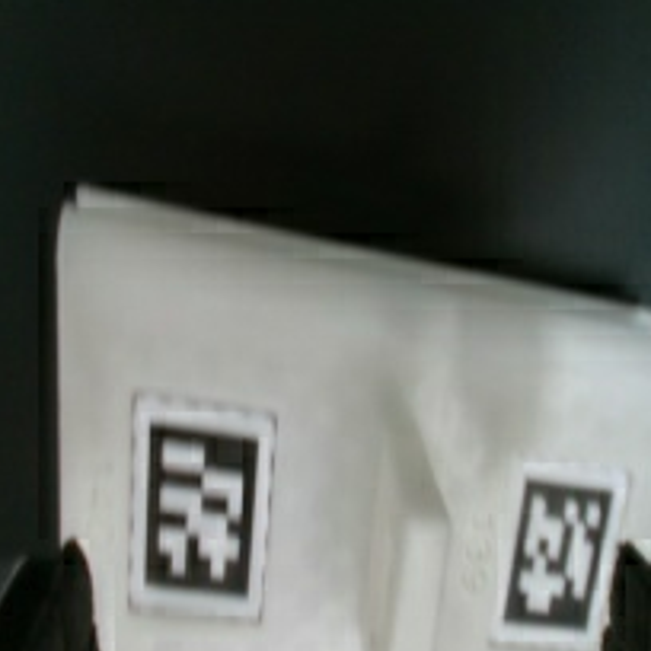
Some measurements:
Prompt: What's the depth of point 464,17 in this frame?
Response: It's about 0.101 m away.

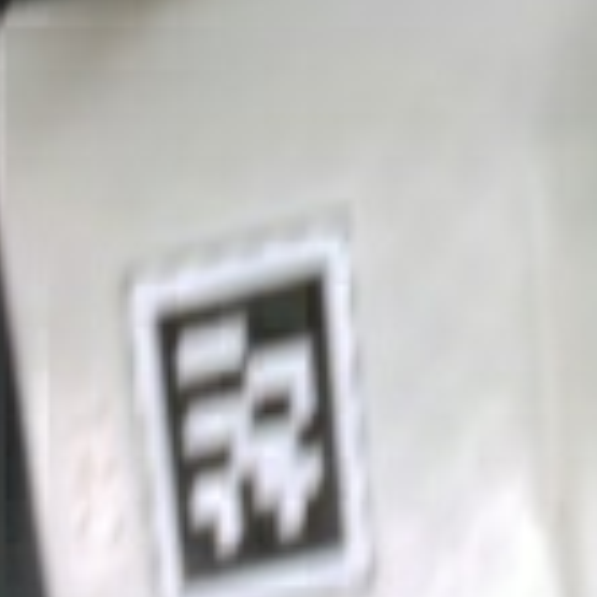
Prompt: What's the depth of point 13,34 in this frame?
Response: It's about 0.093 m away.

